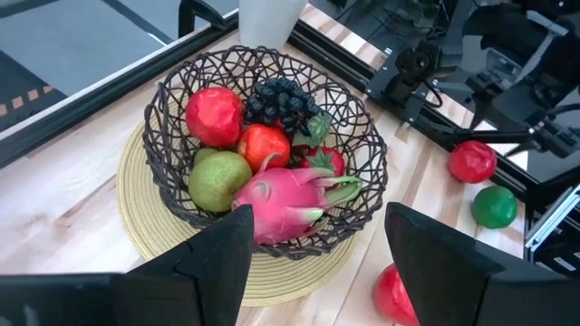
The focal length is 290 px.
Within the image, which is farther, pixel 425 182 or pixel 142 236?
pixel 425 182

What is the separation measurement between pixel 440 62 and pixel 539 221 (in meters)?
0.366

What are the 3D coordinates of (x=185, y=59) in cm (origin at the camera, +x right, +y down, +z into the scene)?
(-19.7, -19.6, 53.6)

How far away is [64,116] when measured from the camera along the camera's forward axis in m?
0.399

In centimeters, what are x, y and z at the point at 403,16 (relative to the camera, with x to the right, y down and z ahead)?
(94.3, -127.1, 247.9)

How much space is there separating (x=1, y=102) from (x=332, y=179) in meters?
1.561

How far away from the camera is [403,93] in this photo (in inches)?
23.77

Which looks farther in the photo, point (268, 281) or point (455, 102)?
point (455, 102)

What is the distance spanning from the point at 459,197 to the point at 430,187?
6.5cm

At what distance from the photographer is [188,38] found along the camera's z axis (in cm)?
54.2

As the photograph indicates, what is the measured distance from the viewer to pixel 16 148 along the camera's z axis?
36.5cm

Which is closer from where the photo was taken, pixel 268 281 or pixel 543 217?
pixel 268 281

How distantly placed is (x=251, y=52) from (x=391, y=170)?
32.7cm

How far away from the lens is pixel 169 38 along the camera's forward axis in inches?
71.26

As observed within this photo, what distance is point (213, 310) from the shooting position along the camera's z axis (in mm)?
70

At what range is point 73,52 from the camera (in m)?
1.539

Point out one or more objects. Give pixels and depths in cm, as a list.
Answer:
- pink dragon fruit [282, 196]: 32.1 cm

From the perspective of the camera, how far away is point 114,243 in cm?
35.1
